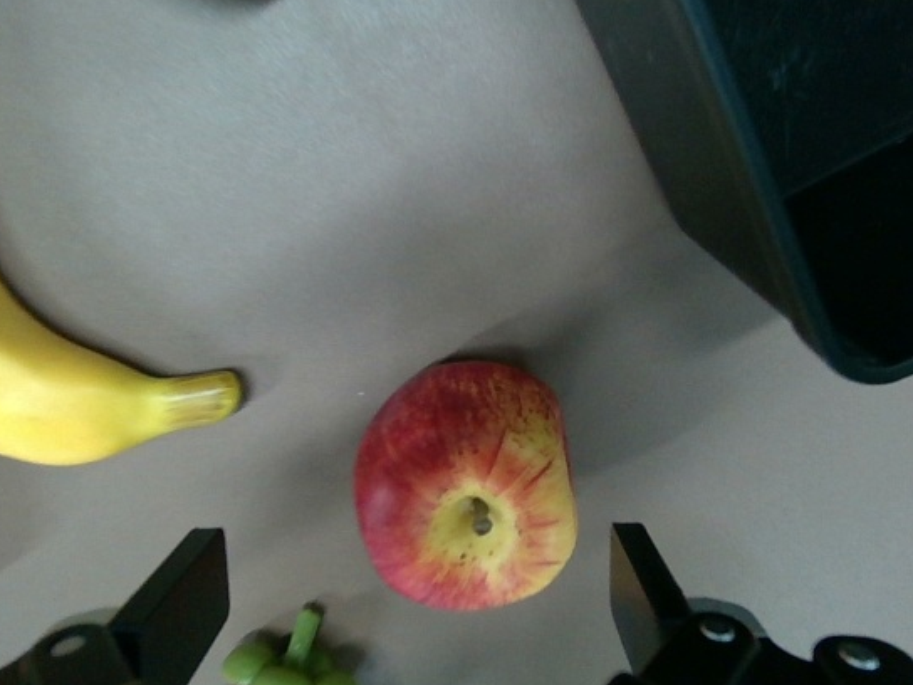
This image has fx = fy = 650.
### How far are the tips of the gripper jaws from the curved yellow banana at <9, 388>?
13.6 cm.

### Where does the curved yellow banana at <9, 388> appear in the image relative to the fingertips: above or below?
Above.

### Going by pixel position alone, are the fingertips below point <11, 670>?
No.

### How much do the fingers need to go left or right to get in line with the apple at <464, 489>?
Right: 1.0 cm.

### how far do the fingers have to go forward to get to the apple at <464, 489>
1.6 cm.

